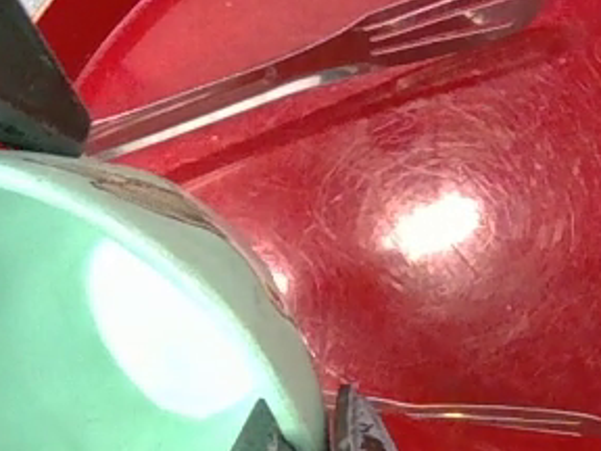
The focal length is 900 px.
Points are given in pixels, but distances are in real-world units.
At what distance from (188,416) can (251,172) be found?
0.13 meters

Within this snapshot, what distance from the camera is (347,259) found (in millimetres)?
287

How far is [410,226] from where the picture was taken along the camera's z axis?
0.28 meters

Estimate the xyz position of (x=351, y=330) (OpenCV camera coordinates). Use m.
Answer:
(0.016, 0.033, 0.281)

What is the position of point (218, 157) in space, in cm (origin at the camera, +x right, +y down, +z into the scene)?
(-2.7, -2.2, 30.8)

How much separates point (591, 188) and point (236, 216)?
113 mm

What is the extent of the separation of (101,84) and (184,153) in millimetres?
44

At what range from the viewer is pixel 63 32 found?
0.32 m

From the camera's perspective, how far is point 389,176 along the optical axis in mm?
290

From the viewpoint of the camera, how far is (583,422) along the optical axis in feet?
0.84

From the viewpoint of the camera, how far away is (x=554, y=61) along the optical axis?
0.28 m

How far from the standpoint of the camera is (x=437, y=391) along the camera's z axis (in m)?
0.27

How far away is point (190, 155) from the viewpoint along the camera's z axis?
31.1cm

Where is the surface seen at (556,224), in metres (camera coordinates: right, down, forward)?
(0.077, 0.000, 0.272)

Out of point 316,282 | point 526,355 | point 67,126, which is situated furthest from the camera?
point 316,282

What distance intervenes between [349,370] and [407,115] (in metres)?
0.08

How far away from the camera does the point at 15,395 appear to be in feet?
0.56

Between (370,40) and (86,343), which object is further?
(370,40)

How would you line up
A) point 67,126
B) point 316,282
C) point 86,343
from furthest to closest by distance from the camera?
point 316,282 > point 86,343 > point 67,126

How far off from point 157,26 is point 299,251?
0.10 metres
